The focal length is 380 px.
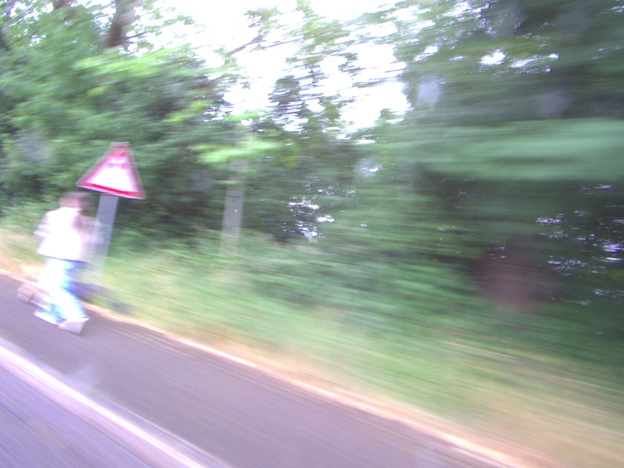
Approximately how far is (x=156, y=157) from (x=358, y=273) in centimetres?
476

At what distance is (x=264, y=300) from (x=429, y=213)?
9.97 feet

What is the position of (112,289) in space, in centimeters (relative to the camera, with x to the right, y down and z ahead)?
(-334, 91, 656)

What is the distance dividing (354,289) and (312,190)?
6.93 m

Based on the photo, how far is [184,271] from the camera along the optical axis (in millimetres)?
7371

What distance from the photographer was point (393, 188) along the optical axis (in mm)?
6842

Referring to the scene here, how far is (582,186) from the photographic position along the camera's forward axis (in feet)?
7.25

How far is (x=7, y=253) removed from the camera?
781 centimetres

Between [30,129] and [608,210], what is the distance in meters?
11.1

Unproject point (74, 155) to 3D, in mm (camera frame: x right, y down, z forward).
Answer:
(-4866, -1541, 8103)

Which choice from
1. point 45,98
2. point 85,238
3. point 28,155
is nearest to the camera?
point 85,238

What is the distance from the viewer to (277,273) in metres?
7.44

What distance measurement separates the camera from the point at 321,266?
20.1 ft

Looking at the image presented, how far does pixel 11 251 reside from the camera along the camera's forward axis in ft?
25.3

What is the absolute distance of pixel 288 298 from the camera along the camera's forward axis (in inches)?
252

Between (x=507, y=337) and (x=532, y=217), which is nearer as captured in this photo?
(x=532, y=217)

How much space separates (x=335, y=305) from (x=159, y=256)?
15.5 feet

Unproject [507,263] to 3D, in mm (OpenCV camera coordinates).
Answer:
(2550, 364, 4918)

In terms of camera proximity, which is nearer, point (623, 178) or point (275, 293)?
point (623, 178)

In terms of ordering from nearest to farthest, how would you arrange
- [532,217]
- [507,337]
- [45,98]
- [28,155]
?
[532,217]
[507,337]
[45,98]
[28,155]

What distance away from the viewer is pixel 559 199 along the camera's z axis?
3081mm

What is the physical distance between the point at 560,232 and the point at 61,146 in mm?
8767

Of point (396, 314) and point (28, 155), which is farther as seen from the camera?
point (28, 155)
